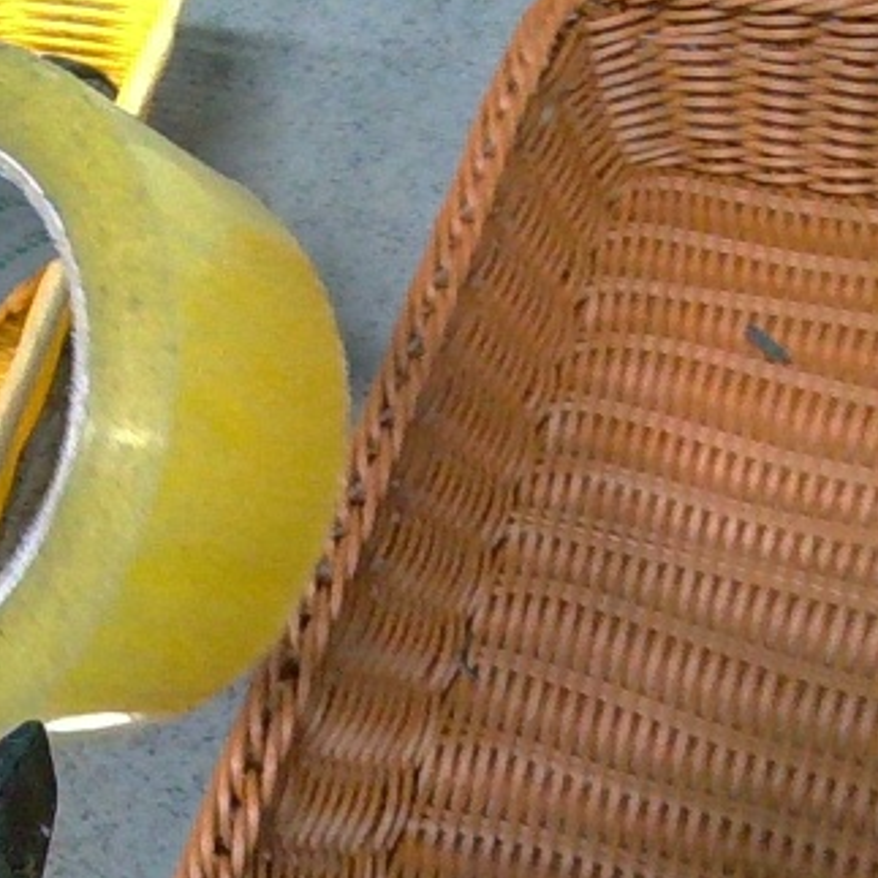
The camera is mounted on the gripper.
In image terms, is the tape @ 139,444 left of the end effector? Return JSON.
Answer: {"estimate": true}
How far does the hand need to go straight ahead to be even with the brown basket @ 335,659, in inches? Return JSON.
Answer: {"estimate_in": 5.6}
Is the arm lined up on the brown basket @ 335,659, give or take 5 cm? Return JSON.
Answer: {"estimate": false}
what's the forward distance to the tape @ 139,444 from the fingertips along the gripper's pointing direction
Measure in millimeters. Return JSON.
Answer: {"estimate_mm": 51}
